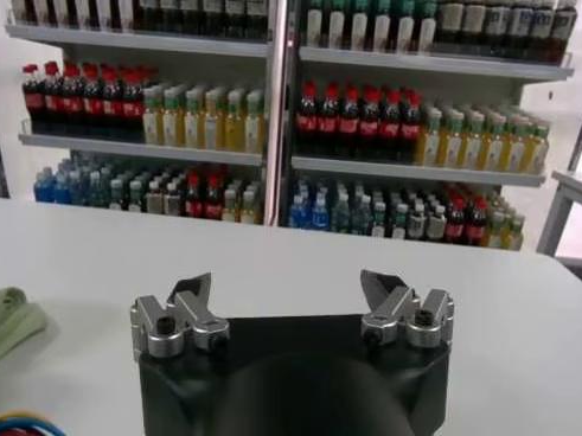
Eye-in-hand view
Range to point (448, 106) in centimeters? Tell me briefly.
I'd say 142 cm.
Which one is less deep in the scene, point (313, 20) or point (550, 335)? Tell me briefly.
The closer one is point (550, 335).
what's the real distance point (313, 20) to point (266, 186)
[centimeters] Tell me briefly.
Around 55 cm.
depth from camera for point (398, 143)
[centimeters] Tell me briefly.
Somewhere near 136 cm.
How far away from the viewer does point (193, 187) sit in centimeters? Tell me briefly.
Maybe 145 cm.
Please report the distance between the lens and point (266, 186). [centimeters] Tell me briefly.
I'd say 132 cm.
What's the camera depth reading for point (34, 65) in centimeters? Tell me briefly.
The depth is 139 cm.
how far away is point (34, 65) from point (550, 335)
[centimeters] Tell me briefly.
~167 cm
